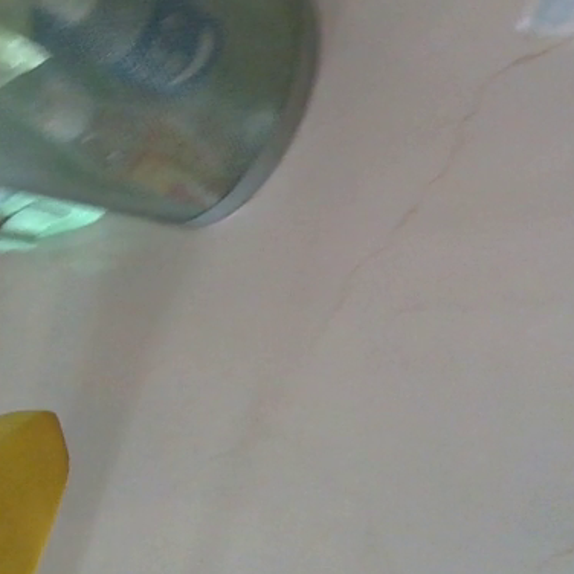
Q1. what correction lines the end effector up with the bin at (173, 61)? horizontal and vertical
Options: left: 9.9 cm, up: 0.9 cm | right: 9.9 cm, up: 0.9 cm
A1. left: 9.9 cm, up: 0.9 cm

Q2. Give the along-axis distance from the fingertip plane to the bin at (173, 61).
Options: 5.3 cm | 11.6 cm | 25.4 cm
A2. 25.4 cm

